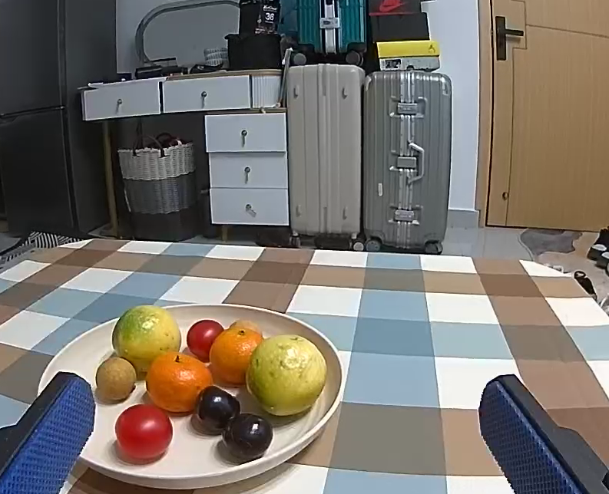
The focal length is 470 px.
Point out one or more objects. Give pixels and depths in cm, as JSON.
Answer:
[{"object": "cream plate", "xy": [304, 439], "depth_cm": 22.6}, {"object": "small brown fruit", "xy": [116, 379], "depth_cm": 28.1}]

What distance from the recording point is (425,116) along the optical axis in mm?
1798

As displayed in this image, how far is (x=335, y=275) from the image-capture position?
0.523 metres

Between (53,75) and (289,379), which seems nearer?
(289,379)

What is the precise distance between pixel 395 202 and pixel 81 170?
62.16 inches

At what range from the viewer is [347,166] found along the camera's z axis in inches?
76.46

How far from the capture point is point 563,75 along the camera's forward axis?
214.7 cm

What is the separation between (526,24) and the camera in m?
2.100

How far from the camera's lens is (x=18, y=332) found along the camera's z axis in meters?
0.375

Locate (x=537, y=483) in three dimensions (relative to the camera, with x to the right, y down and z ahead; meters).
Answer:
(0.046, 0.046, 0.076)

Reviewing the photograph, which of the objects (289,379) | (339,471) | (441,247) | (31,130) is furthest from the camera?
(31,130)

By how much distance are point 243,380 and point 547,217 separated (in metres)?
2.535

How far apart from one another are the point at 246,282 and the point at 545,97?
2.330 meters

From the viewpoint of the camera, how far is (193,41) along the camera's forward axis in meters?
2.349

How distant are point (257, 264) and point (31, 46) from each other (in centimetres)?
225.2

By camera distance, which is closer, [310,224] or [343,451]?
[343,451]

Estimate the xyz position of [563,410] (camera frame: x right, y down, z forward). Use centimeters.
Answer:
(17.8, 11.1, 27.4)

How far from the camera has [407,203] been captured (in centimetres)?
191.4
